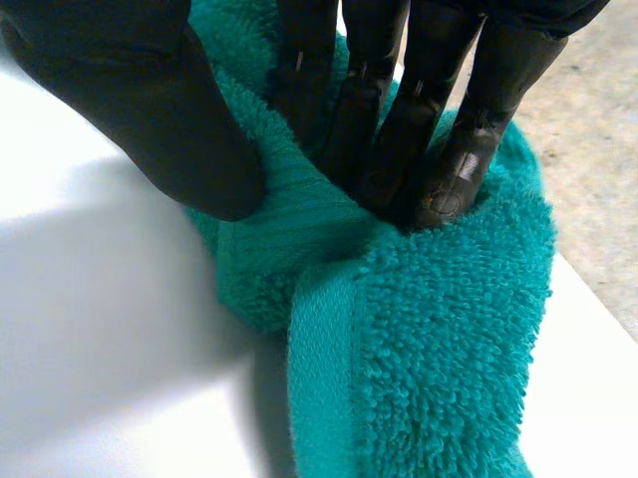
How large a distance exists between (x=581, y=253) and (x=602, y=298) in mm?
70

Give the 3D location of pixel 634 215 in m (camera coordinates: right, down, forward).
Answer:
(0.430, -0.027, 0.524)

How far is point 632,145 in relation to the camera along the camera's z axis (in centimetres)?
51.2

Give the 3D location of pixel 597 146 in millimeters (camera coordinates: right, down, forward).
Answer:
(386, -122, 532)

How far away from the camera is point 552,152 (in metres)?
0.562

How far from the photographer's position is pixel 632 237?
1.738 ft

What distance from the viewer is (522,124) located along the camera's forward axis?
0.576 m

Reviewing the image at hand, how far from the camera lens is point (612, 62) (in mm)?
507

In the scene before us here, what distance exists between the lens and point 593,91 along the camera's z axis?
1.717 feet

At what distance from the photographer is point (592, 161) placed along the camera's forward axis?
53.8 centimetres

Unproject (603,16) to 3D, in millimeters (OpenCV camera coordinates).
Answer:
(373, -284, 504)

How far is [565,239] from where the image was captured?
573 millimetres

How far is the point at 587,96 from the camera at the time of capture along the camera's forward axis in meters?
0.528
